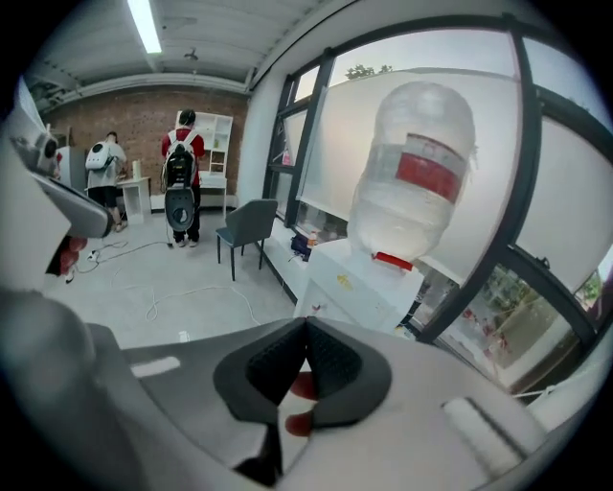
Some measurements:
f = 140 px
**Question:** which is nearer, the spot at pixel <425, 250> or the spot at pixel <250, 151>
[A] the spot at pixel <425, 250> [B] the spot at pixel <250, 151>
**Answer:** [A]

**Question:** Depth to the spot at pixel <226, 269>, please.
[A] 341mm [B] 694mm [C] 1410mm
**Answer:** [C]

**Question:** Is it the spot at pixel <230, 227> or the spot at pixel <291, 300> that's farther from the camera?
[A] the spot at pixel <230, 227> [B] the spot at pixel <291, 300>
**Answer:** [B]

**Question:** Can you measure the spot at pixel <291, 300> to the spot at pixel <226, 269>?
[A] 130mm [B] 761mm [C] 234mm [D] 422mm
**Answer:** [B]

**Question:** Who is nearer to the camera, the spot at pixel <317, 291> or the spot at pixel <350, 205>?
[A] the spot at pixel <317, 291> [B] the spot at pixel <350, 205>
**Answer:** [A]

